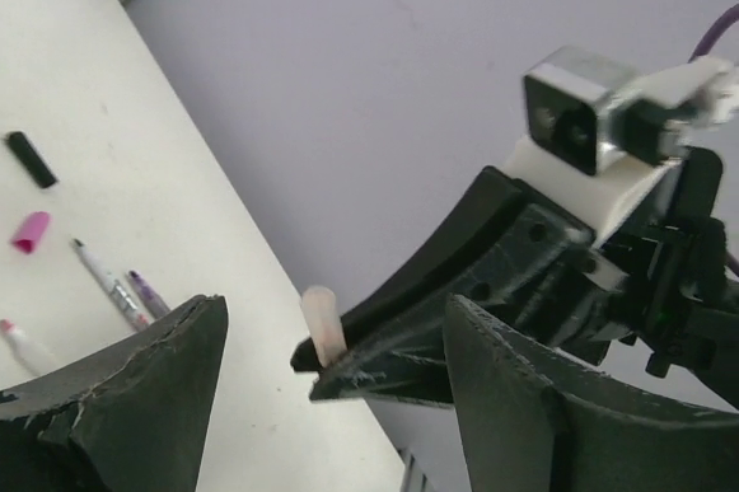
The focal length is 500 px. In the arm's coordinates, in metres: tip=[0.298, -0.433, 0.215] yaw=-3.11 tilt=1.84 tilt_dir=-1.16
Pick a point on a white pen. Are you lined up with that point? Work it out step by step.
White pen: pixel (107, 280)
Where the gripper would land if it went straight down: below the image
Error right in the image ~ -0.028 m
Error up in the image ~ 0.174 m
Image right, in the arm's axes = (cos(yaw), sin(yaw)) = (cos(-3.11), sin(-3.11)) = (-1.000, -0.032)
Image up, in the arm's axes = (-sin(yaw), cos(yaw)) = (0.032, -1.000)
Move = error right * image right + error up * image up = -0.028 * (-1.000, -0.032) + 0.174 * (0.032, -1.000) = (0.034, -0.173) m
Target = tip + move = (0.298, -0.433) + (0.034, -0.173) = (0.332, -0.606) m
Distance to move = sqrt(0.034**2 + (-0.173)**2) = 0.176 m
Lined up (within 0.02 m)? 0.176 >= 0.02, so no
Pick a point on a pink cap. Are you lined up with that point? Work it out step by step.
Pink cap: pixel (28, 235)
Where the gripper would land if it went straight down: below the image
Error right in the image ~ -0.080 m
Error up in the image ~ 0.148 m
Image right, in the arm's axes = (cos(yaw), sin(yaw)) = (cos(-3.11), sin(-3.11)) = (-1.000, -0.032)
Image up, in the arm's axes = (-sin(yaw), cos(yaw)) = (0.032, -1.000)
Move = error right * image right + error up * image up = -0.080 * (-1.000, -0.032) + 0.148 * (0.032, -1.000) = (0.085, -0.145) m
Target = tip + move = (0.298, -0.433) + (0.085, -0.145) = (0.383, -0.578) m
Distance to move = sqrt(0.085**2 + (-0.145)**2) = 0.168 m
Lined up (within 0.02 m)? 0.168 >= 0.02, so no
